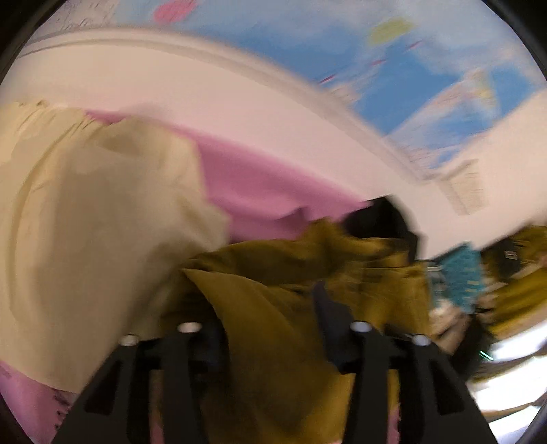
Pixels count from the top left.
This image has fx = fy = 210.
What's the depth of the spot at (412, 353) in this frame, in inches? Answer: Approx. 2.3 inches
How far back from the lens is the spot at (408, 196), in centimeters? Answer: Approx. 31.0 centimeters
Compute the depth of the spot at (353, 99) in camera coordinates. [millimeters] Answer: Approx. 168 millimeters
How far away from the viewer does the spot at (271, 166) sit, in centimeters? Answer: Approx. 24.7 centimeters
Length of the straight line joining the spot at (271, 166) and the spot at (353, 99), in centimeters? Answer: Approx. 12.5 centimeters
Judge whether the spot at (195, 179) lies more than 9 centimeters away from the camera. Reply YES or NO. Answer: YES
